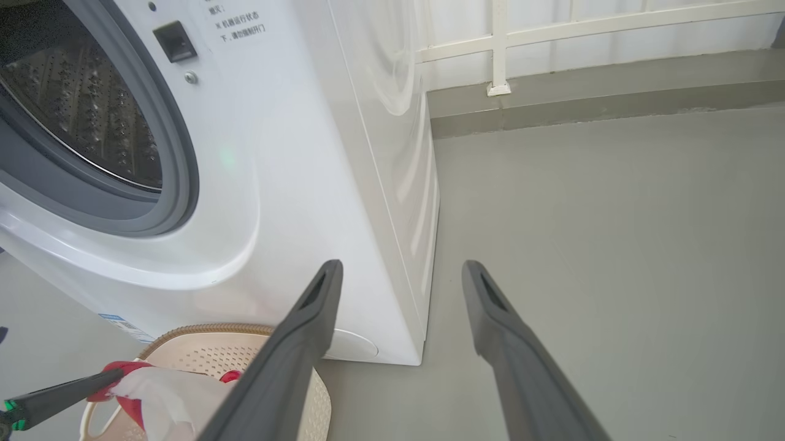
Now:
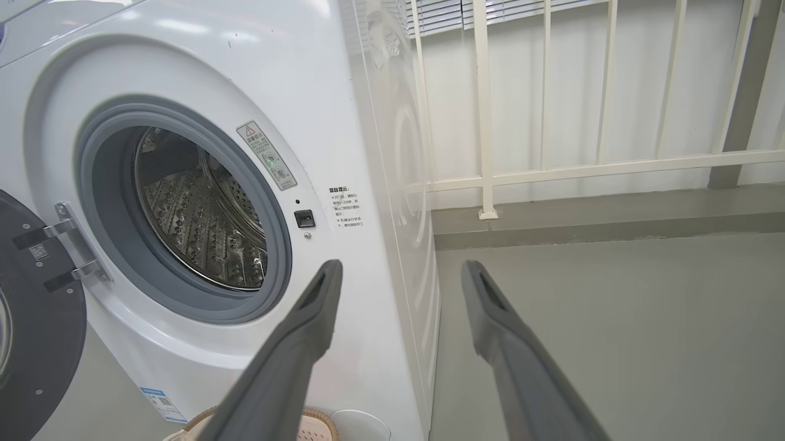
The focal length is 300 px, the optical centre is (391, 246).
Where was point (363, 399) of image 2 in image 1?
[338, 316]
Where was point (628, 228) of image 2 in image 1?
[671, 98]
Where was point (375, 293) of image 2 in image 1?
[320, 172]
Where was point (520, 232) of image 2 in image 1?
[538, 109]
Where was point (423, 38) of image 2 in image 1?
out of view
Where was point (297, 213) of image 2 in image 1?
[159, 33]
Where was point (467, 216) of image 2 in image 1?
[472, 93]
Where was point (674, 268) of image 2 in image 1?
[724, 145]
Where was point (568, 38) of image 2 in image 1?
out of view
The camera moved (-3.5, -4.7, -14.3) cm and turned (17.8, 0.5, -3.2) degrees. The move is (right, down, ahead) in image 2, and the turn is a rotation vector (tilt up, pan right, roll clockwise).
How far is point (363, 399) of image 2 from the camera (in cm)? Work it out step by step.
In image 1: (338, 316)
Lens distortion: small
With the camera's turn undone = (338, 316) rotated by (-17.8, -0.5, 3.2) degrees = (321, 422)
Disparity in x = 321 - 363 = -42 px
Pixels from centre = 321 - 391 = -70 px
Depth = (focal length * move right - pixels from centre * move ahead) / disparity = (300 * (-3.5) - (-70) * (-14.3)) / (-42) = (-1050 - 1001) / (-42) = -2051 / (-42) = 48.8 cm
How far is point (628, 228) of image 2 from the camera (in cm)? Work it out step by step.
In image 1: (671, 98)
Lens distortion: too large to triangulate
Depth ≈ 107.4 cm
